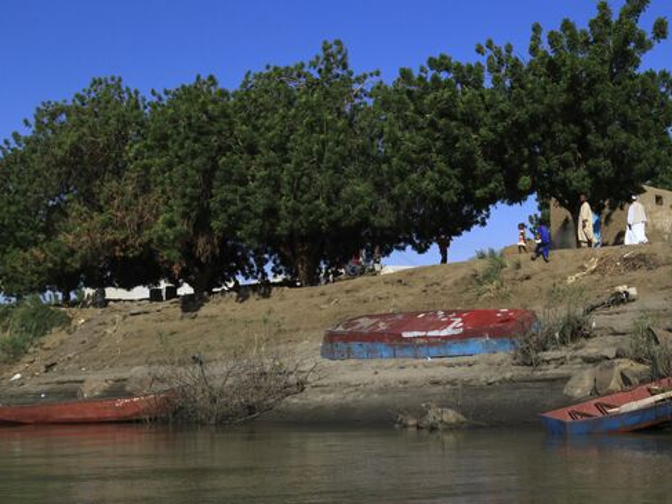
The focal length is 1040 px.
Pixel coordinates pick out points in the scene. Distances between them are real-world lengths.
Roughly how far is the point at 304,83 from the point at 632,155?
1538 centimetres

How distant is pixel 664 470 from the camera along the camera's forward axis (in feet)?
38.5

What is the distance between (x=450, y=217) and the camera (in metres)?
37.5

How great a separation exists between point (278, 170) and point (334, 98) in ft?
21.6

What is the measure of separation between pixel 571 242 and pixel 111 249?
16.2m

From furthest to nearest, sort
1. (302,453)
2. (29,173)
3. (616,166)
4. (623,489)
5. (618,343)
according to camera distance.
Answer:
(29,173), (616,166), (618,343), (302,453), (623,489)

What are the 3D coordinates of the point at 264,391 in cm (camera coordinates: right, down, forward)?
(-143, 278, 2076)

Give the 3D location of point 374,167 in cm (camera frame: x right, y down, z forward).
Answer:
(133, -290, 3569)

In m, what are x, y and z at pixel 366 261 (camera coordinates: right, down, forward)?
(1.17, 0.37, 39.73)

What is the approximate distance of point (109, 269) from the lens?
139ft

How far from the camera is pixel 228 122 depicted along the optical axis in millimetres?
33261

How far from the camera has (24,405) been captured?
24.0 metres

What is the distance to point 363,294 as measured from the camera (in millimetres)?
29334

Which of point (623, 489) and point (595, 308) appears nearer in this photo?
point (623, 489)

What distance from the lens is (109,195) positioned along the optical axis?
37.5 meters

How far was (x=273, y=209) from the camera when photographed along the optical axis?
3237 centimetres

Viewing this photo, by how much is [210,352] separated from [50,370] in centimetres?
606

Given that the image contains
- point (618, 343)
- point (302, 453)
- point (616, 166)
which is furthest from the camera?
point (616, 166)

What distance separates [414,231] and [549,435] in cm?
2274

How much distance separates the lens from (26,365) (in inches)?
1227

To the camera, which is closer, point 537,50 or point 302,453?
point 302,453

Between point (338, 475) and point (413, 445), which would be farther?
point (413, 445)

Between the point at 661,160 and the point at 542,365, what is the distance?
13287 mm
